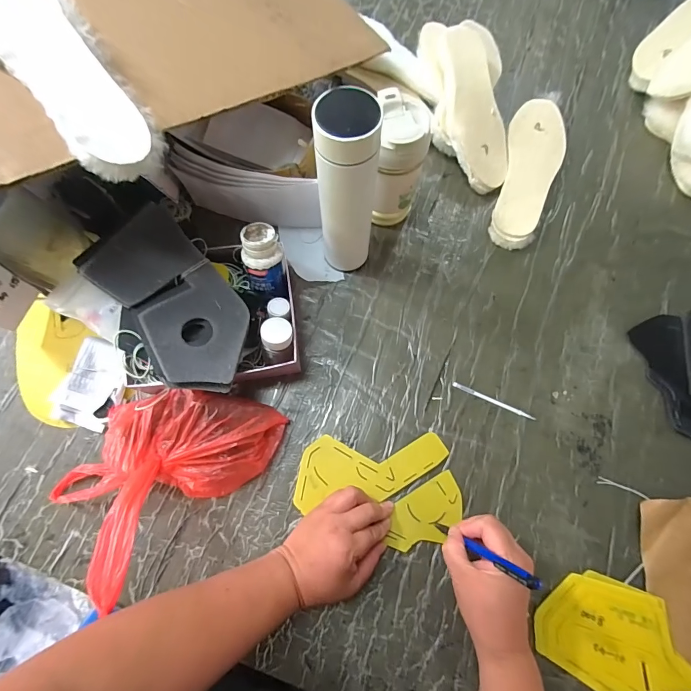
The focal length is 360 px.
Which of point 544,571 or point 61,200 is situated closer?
point 544,571

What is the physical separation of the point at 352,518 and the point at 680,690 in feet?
1.240

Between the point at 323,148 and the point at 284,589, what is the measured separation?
1.376 feet

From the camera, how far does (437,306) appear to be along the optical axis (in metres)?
0.507

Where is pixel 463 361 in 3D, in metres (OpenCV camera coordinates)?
(0.160, 0.022, 0.482)

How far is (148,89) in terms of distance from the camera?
35.4 centimetres

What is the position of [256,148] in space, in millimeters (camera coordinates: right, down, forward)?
(-125, -276, 500)

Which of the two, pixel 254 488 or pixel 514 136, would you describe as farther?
pixel 514 136

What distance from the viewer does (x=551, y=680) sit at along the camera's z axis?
37.7cm

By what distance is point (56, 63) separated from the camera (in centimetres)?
31.6

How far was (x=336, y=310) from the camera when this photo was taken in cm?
50.8

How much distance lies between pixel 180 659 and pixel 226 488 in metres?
0.169

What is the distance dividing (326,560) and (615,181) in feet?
2.199

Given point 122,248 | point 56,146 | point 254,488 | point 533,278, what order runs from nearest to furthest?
point 56,146 → point 122,248 → point 254,488 → point 533,278

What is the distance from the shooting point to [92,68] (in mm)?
327

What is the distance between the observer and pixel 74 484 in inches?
16.98

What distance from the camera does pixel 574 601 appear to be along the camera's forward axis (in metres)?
0.393

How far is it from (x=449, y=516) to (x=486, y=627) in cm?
11.3

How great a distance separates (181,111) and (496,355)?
0.464m

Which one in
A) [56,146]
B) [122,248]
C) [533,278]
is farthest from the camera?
[533,278]

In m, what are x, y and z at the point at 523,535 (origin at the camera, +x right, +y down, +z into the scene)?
(0.209, 0.223, 0.419)

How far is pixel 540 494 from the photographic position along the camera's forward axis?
1.416 feet

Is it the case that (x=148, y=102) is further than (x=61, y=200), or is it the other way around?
(x=61, y=200)
